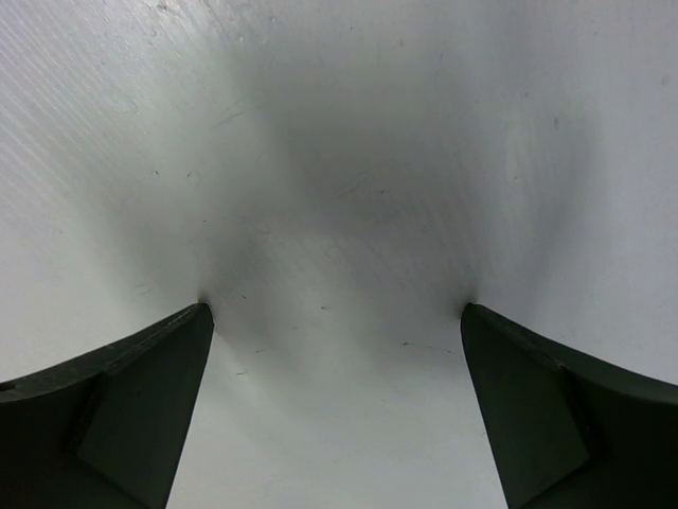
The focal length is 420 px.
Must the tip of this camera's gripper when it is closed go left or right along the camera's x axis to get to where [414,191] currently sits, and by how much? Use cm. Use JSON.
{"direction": "right", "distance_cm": 2.2}

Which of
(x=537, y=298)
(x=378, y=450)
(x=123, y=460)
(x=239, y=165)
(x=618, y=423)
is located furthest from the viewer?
(x=378, y=450)

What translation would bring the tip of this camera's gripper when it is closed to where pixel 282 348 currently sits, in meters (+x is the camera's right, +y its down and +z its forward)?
(-0.020, 0.016, 0.011)

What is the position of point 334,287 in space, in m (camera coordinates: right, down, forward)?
(0.000, 0.012, 0.141)

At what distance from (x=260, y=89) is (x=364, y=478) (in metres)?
0.204

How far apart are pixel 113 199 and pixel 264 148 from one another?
0.160 feet

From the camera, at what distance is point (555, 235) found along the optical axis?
12.6 cm

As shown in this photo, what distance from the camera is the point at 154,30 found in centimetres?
9.5

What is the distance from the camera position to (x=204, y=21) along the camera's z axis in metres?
0.093

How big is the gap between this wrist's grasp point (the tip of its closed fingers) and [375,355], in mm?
28

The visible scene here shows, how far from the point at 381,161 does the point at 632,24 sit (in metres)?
0.063

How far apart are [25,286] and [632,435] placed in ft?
0.567

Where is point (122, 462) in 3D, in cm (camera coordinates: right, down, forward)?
(-4.6, 4.5, 8.9)

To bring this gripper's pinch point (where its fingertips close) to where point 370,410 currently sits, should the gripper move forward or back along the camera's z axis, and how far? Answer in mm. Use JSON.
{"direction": "forward", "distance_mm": 35}

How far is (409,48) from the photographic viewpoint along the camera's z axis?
96 millimetres

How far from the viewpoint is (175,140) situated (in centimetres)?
11.0

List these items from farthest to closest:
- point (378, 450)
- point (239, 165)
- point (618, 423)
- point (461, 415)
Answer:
point (378, 450) → point (461, 415) → point (239, 165) → point (618, 423)

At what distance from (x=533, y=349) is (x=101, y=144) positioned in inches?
4.77

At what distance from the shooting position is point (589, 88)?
100 millimetres

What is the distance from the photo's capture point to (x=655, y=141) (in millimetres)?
108

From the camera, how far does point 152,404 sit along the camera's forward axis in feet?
0.334

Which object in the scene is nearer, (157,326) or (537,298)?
(157,326)

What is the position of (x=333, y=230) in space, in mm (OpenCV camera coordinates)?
(-1, -7, 127)

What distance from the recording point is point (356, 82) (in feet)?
0.330

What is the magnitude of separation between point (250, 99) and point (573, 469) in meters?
0.106

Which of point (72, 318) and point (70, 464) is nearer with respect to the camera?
point (70, 464)

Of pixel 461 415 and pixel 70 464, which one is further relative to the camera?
pixel 461 415
